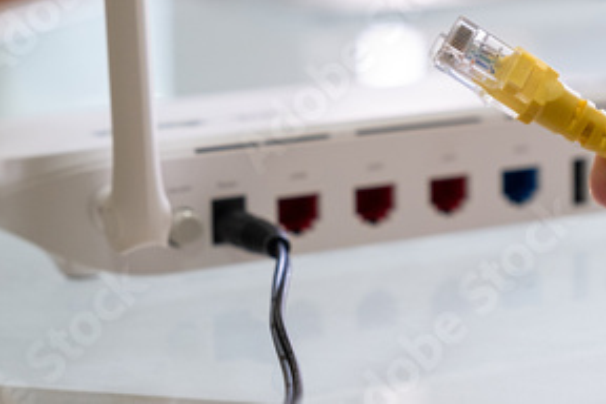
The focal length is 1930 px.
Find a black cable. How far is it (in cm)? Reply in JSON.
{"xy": [278, 251], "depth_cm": 46.4}
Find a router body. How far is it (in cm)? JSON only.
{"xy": [285, 175], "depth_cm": 48.5}
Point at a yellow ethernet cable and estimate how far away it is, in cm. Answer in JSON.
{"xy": [524, 87], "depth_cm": 41.5}
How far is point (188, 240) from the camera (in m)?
0.47
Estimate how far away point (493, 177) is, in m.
0.51
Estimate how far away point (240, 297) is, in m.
0.48
